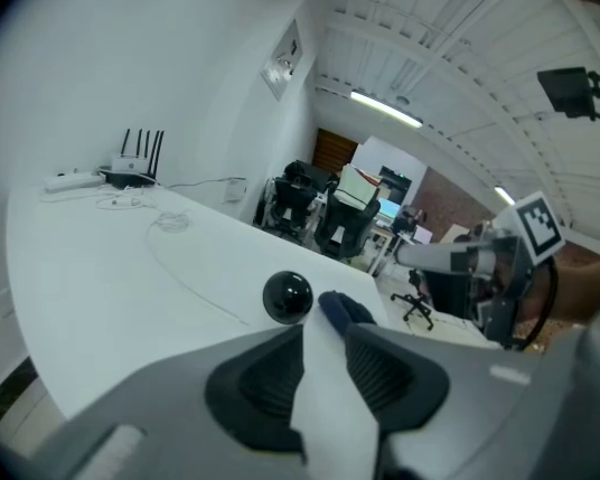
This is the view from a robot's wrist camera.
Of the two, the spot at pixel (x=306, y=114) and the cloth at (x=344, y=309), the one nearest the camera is the cloth at (x=344, y=309).
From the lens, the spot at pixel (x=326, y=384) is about eighteen centimetres away.
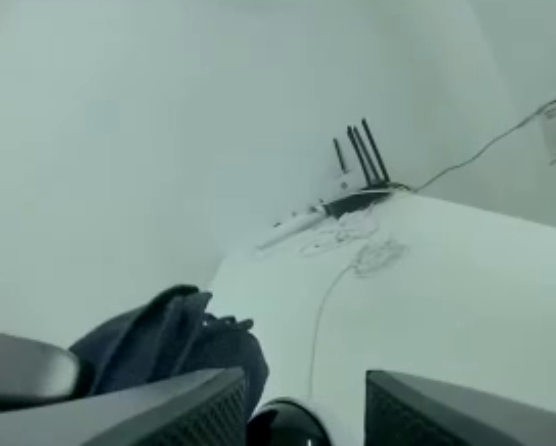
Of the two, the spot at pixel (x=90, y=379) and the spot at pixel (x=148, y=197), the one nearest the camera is the spot at pixel (x=90, y=379).
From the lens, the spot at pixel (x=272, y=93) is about one hundred centimetres away.
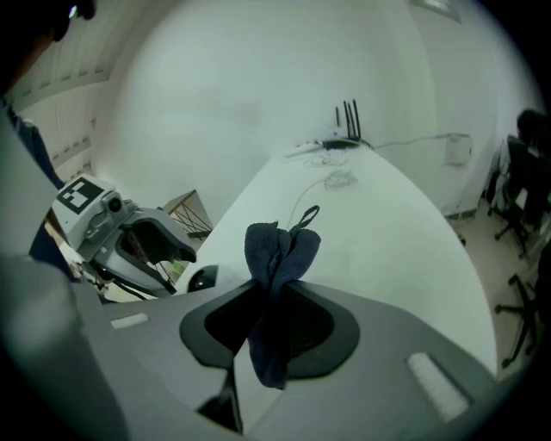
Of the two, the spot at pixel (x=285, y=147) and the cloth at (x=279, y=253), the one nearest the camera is the cloth at (x=279, y=253).
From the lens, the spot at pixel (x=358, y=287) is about fifteen centimetres away.
